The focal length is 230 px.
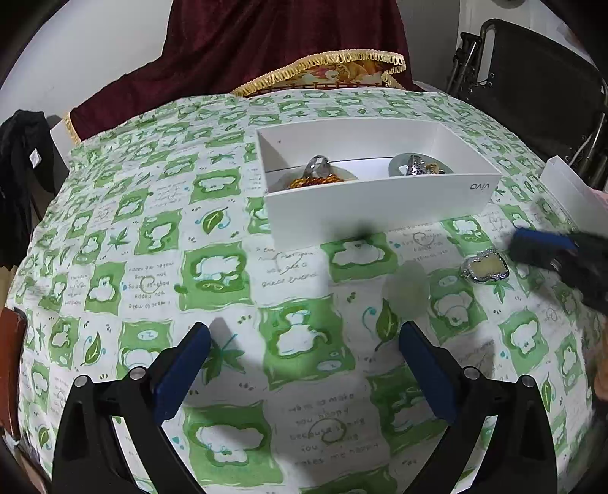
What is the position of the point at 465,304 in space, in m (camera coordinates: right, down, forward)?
(0.100, 0.028, 0.118)

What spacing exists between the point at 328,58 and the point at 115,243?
45.1 cm

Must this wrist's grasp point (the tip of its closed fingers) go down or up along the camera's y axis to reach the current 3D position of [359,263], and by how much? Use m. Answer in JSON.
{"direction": "up", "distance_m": 0.032}

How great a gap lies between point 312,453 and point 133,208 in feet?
0.786

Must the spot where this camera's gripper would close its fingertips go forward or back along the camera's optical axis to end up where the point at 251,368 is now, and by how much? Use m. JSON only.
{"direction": "back", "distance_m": 0.026}

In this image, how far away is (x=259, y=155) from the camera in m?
0.135

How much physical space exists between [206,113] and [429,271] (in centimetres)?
40.3

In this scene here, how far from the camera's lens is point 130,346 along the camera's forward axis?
4.12 inches

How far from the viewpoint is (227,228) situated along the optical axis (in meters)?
0.156

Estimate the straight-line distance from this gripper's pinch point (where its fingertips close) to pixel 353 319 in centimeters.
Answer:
2.9

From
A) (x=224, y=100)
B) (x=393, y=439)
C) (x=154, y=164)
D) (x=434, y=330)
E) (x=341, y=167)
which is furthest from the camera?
(x=224, y=100)

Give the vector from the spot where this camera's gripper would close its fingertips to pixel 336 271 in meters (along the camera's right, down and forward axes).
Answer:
(0.019, -0.027, 0.005)

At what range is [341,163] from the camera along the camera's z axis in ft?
0.662

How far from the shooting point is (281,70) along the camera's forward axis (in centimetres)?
33.0

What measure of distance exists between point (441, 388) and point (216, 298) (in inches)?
4.72

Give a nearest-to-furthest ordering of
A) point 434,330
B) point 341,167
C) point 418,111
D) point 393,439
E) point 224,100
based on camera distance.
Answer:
1. point 393,439
2. point 434,330
3. point 341,167
4. point 418,111
5. point 224,100

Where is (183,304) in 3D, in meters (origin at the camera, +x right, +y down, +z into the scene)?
(-0.071, 0.027, 0.123)

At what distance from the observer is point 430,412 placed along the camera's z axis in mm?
85

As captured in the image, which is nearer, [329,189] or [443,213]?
[329,189]

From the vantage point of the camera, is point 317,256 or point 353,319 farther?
point 317,256

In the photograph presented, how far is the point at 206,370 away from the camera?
102 millimetres

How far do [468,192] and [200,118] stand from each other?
38.9 centimetres

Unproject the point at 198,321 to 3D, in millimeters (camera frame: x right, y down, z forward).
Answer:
(-59, 35, 117)

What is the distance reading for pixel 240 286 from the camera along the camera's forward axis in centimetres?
13.0

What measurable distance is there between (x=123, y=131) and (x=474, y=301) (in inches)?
22.29

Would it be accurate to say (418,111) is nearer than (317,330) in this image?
No

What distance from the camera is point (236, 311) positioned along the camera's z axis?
122 millimetres
